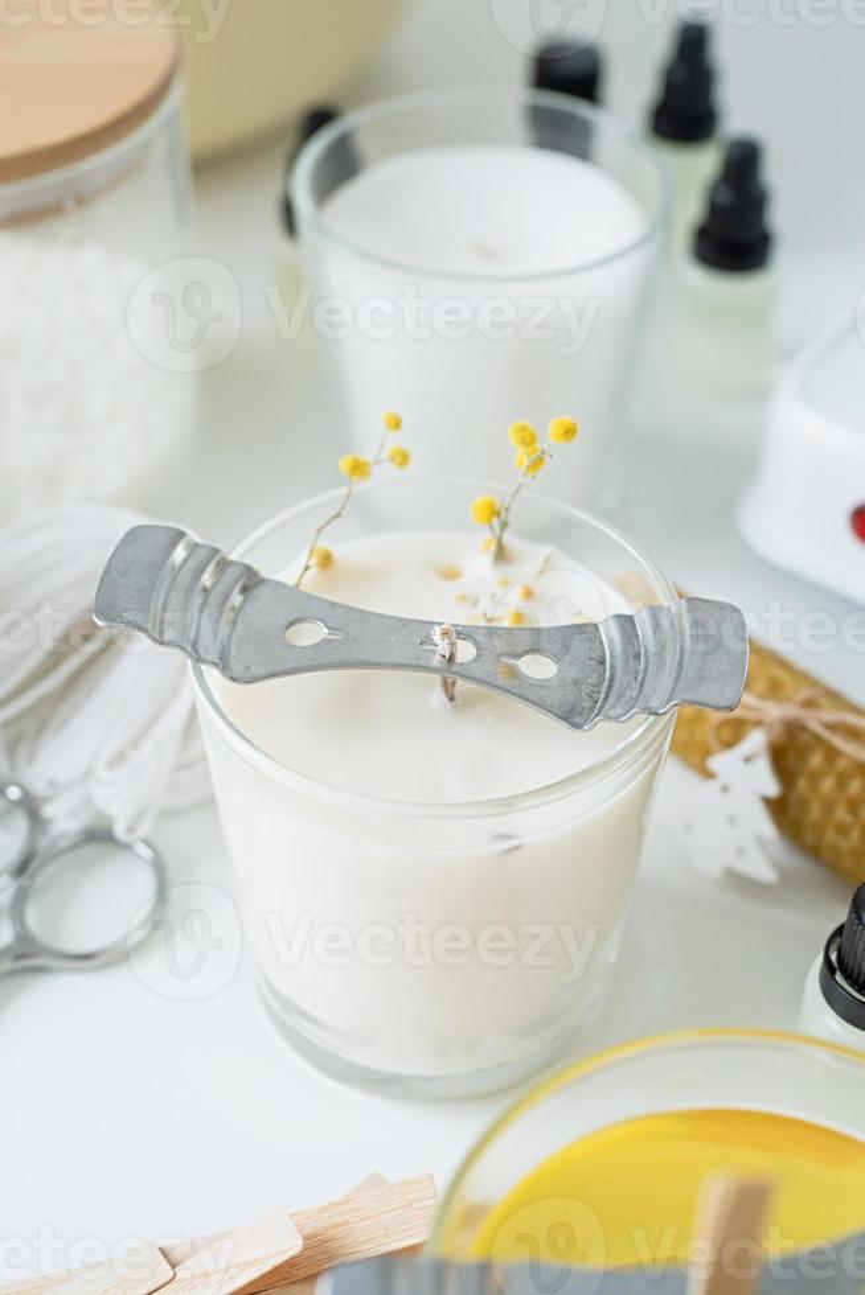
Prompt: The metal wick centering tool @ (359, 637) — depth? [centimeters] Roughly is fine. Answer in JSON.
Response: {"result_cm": 41}

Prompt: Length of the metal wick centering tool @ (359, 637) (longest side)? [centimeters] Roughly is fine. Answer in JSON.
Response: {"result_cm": 10}

